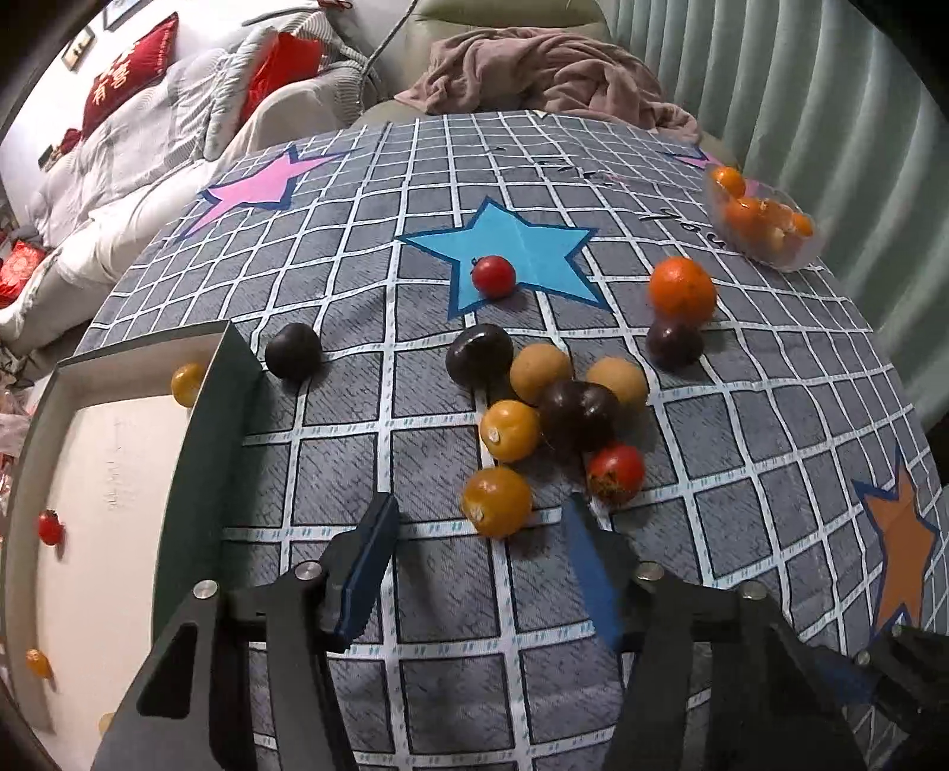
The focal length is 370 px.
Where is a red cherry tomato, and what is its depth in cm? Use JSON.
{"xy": [492, 274], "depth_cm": 17.3}
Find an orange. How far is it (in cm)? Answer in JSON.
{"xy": [683, 293], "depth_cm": 15.4}
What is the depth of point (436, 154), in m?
0.307
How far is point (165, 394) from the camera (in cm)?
14.8
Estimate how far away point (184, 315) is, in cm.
18.8
